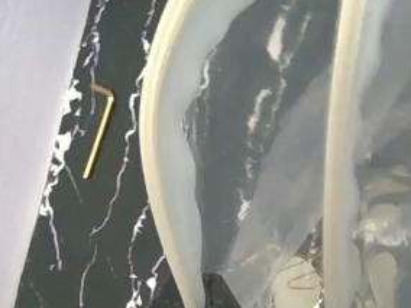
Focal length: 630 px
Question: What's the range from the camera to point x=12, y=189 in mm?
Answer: 464 millimeters.

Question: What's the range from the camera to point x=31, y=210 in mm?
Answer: 454 millimeters.

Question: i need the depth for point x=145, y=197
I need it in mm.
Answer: 400 millimeters.

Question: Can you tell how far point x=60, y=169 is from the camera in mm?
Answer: 441 millimeters.

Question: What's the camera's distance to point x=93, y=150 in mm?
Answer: 424 millimeters.

